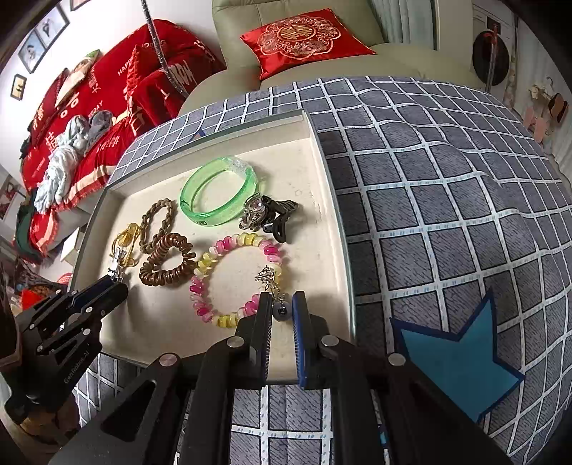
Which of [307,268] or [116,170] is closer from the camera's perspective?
[307,268]

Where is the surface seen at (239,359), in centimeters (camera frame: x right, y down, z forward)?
(-1.5, 4.3, 7.4)

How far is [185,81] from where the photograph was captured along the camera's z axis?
28.29 inches

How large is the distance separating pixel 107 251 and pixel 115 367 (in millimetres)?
144

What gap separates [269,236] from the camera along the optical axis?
160mm

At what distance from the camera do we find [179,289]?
0.160 metres

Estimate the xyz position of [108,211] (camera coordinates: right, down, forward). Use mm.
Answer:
(-243, -46, 240)

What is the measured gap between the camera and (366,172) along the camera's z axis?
0.551 feet

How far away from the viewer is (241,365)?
7.1cm

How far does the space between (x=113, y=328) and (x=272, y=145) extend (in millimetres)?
251

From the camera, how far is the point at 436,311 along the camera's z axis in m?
0.109

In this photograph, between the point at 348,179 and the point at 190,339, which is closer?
the point at 190,339

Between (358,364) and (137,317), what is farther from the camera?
(137,317)

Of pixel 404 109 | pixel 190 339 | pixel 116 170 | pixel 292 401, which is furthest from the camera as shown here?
pixel 116 170

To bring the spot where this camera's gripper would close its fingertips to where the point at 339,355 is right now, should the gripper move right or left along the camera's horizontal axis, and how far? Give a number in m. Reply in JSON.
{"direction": "right", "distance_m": 0.021}

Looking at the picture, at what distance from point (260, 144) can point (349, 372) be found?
0.689 feet

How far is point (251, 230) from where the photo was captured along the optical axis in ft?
0.539

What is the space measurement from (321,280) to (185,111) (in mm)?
624

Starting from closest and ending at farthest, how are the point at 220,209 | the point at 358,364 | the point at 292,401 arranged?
the point at 358,364 → the point at 292,401 → the point at 220,209

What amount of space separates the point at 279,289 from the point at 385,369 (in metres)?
0.088

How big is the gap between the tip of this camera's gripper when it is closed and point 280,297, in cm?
0.9

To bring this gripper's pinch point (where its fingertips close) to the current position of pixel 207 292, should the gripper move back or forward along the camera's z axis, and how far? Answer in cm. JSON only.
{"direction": "forward", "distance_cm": 2.3}

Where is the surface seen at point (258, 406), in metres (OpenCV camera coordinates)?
(-0.014, 0.102, 0.111)

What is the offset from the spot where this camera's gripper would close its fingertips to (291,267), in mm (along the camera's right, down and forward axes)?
(7, -21, 17)

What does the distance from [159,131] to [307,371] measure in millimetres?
449

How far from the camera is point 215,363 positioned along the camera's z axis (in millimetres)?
66

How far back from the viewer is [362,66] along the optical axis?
0.443m
